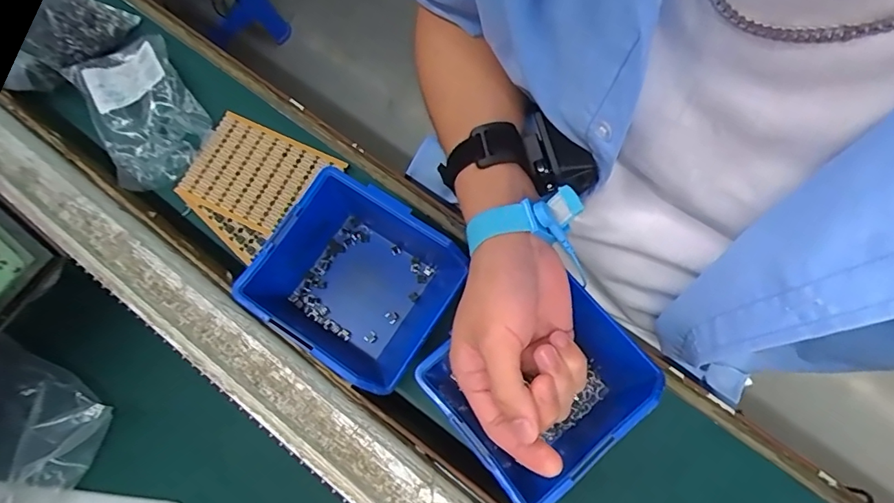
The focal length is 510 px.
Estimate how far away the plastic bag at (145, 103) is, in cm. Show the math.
Edges: (104, 55), (172, 184)
True size ≈ 13.6 cm
Size in the image = sqrt((172 - 104)^2 + (184 - 55)^2) = 146 px
Distance from the camera = focal length * true size / size in the image = 510 * 13.6 / 146 = 47.5 cm
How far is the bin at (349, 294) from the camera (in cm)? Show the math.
Edges: (277, 229), (428, 336)
True size ≈ 14.2 cm
Size in the image = sqrt((428 - 277)^2 + (336 - 229)^2) = 185 px
Distance from the camera = focal length * true size / size in the image = 510 * 14.2 / 185 = 39.1 cm
